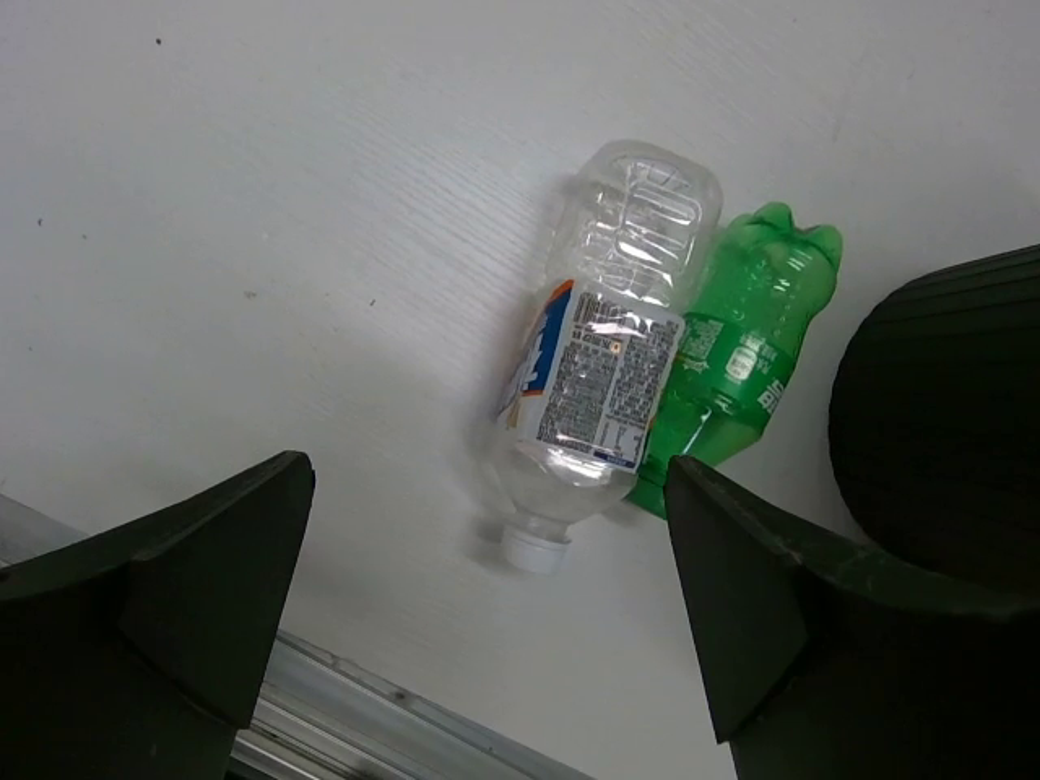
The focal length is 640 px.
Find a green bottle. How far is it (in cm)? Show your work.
Pixel: (771, 272)
Edge pixels: (652, 510), (793, 227)
Apparent span = sqrt((793 - 652)^2 + (510 - 227)^2) = 316 px
Physical span: about 15.2 cm
Distance = focal length * physical span / apparent span = 640 * 15.2 / 316 = 30.8 cm
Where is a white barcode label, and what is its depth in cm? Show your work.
Pixel: (582, 394)
Edge pixels: (565, 448), (615, 296)
Apparent span = sqrt((615 - 565)^2 + (448 - 296)^2) = 160 px
Physical span: about 6.8 cm
Distance = focal length * physical span / apparent span = 640 * 6.8 / 160 = 27.2 cm
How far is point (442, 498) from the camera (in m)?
0.323
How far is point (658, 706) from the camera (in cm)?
35.3
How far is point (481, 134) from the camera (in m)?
0.318
